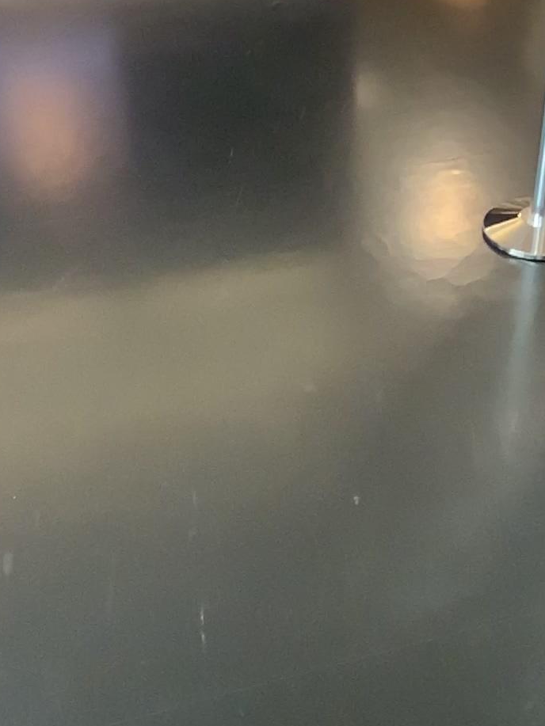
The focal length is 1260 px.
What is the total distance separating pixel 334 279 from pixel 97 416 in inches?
34.8

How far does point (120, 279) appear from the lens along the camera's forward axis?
374 centimetres

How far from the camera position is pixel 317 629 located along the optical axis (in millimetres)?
2686

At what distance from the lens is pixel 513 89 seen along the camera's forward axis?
4745 mm

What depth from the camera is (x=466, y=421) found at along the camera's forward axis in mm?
3206

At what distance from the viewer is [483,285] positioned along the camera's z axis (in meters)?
3.69

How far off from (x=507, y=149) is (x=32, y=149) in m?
1.66

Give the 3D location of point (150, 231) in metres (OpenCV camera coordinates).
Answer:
(-0.38, -0.41, 3.95)

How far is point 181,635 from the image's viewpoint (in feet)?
8.79

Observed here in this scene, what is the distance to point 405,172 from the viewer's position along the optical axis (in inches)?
166

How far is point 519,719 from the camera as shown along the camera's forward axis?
2500mm

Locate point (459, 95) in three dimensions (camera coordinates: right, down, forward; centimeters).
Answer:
(70, -101, 469)

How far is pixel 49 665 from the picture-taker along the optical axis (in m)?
2.62

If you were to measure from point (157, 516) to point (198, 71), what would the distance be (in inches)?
98.5

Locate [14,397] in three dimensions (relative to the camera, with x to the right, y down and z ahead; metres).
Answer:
(-0.67, 0.09, 3.30)

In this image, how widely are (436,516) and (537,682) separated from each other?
1.65ft
